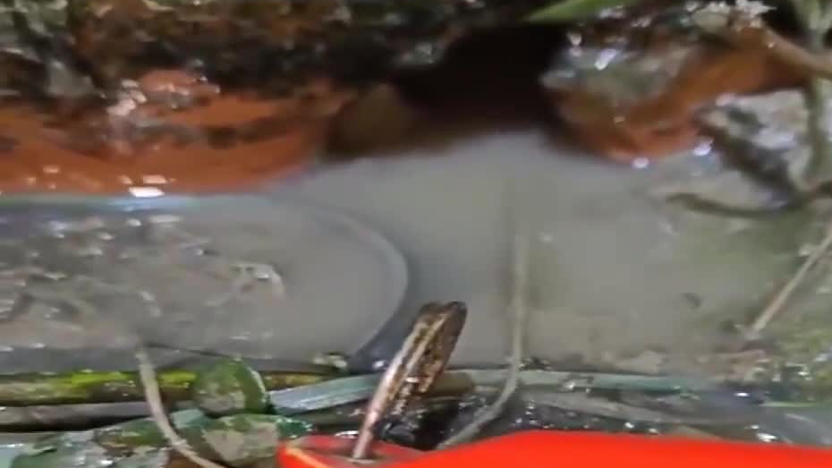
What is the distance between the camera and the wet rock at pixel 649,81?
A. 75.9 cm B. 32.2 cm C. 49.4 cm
C.
